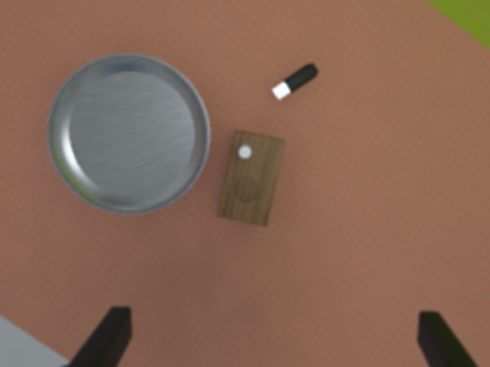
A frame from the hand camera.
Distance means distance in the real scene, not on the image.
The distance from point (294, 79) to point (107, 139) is 21.0 cm.
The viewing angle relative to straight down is 8°.
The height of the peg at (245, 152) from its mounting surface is 4.8 cm.
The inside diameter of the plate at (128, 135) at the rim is 16.5 cm.
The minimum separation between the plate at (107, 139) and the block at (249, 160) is 2.3 cm.
